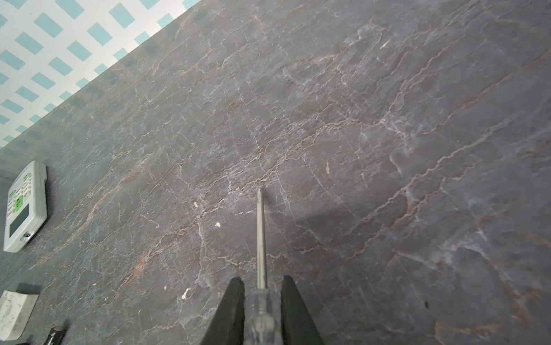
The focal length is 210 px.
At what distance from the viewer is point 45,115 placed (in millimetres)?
441

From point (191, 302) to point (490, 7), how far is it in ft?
0.86

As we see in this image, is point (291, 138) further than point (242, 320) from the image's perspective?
Yes

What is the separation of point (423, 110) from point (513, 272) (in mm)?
82

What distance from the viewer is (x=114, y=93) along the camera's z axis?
0.33m

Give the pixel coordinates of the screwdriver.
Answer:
(261, 238)

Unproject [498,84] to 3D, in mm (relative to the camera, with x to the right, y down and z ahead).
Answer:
(120, -45, 123)

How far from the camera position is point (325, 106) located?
0.528 feet

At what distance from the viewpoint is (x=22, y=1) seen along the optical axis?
32.3 cm

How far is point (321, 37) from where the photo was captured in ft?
0.63

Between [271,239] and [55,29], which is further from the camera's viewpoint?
[55,29]

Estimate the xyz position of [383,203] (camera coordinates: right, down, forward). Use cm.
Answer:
(5.8, 1.5, 12.1)

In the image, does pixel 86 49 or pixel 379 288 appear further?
pixel 86 49

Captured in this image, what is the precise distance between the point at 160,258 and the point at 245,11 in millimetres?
277

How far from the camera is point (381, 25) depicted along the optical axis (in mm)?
171

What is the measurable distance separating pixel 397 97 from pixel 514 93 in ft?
0.17

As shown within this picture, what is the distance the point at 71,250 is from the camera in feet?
0.70

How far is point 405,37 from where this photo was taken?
0.16m
